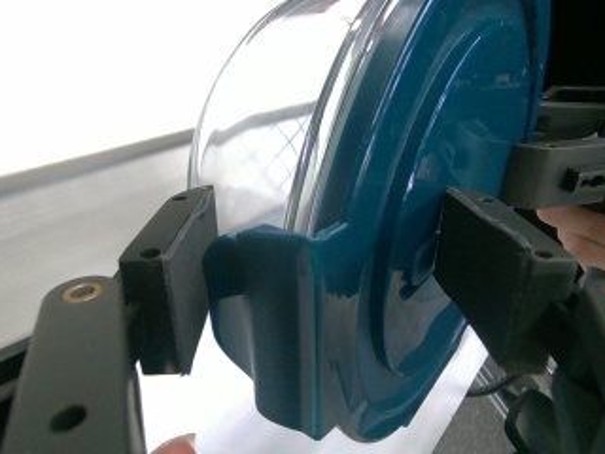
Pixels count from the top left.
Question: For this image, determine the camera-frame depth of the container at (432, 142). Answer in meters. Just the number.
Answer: 0.094

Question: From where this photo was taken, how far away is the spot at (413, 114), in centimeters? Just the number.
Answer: 8.7

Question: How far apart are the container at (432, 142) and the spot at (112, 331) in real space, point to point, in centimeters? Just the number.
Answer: 7.6

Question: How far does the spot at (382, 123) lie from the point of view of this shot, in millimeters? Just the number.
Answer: 81

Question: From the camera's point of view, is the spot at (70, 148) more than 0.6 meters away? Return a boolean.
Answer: false

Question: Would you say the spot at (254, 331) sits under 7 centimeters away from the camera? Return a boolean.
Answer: false

